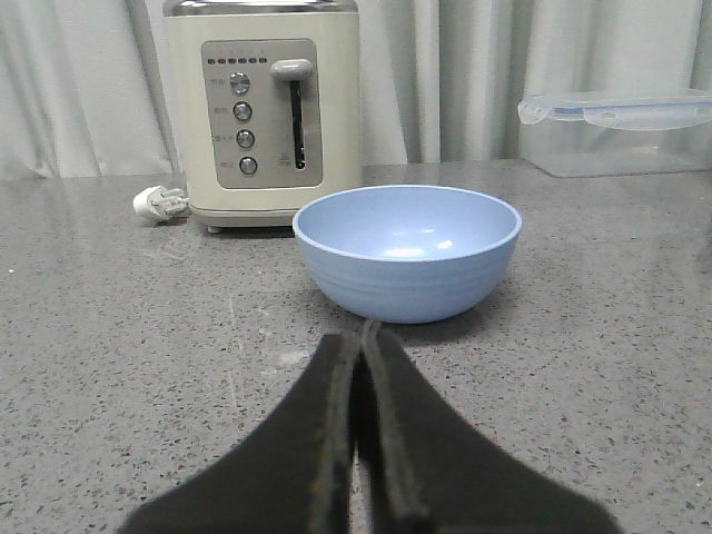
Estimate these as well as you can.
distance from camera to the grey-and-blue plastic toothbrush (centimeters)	no grey-and-blue plastic toothbrush in view
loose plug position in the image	(157,201)
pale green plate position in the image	can't see any pale green plate
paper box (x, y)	not in frame
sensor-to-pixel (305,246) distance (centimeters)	29.3
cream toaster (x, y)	(266,111)
